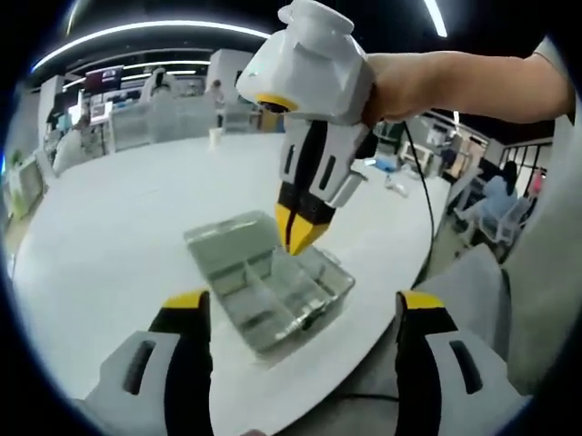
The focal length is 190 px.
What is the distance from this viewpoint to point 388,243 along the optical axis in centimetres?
41.4

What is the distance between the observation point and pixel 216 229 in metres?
0.323

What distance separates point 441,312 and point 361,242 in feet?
1.099

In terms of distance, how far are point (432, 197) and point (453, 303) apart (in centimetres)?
79.5

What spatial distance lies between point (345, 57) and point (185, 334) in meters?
0.160

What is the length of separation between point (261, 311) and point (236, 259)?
3.40 inches

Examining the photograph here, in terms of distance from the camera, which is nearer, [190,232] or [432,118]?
[190,232]

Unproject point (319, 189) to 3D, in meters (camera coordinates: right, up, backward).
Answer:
(0.015, 0.017, -0.145)

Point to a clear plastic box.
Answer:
(273,291)

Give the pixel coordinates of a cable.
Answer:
[427, 197]

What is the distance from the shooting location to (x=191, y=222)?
35.7 cm

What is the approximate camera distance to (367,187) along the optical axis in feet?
2.297

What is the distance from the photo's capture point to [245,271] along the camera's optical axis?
0.796ft

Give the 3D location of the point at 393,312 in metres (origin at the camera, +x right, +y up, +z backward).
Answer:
(0.153, -0.163, -0.256)

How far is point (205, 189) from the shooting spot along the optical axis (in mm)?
478

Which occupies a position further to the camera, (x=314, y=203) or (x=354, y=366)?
(x=354, y=366)

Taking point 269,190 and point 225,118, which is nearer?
point 269,190

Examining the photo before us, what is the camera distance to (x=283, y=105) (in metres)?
0.103

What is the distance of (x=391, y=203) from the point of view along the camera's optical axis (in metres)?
0.618
